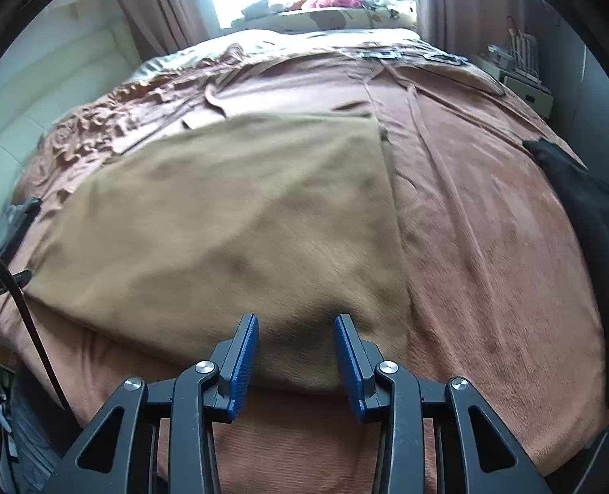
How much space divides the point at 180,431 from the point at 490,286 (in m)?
0.19

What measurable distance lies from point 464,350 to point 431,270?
0.06m

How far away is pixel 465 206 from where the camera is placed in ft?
0.62

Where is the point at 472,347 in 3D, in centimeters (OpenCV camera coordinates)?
(10.6, 6.1, 12.6)

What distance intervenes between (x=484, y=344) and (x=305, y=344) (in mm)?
116

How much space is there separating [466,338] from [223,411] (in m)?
0.14

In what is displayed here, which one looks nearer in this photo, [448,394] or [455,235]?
[448,394]

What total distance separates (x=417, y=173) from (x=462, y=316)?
0.461ft

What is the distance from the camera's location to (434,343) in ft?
0.43

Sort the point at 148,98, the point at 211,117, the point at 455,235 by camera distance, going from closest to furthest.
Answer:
the point at 455,235
the point at 211,117
the point at 148,98

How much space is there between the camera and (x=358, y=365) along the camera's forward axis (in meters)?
0.07

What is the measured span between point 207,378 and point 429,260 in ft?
0.52

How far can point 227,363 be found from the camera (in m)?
0.08

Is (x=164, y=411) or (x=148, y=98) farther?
(x=148, y=98)

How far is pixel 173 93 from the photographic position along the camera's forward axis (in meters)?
0.56

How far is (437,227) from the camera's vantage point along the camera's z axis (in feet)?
0.59

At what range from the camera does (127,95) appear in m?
0.66

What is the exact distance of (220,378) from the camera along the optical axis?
0.07 m

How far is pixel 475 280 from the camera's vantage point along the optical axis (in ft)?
0.49

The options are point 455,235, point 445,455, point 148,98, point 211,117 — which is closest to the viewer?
point 445,455

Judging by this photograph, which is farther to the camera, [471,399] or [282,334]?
[282,334]

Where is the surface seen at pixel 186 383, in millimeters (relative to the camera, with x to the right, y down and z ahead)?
(-36, 41, 64)

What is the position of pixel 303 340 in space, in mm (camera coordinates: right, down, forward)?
(0, 48, 125)
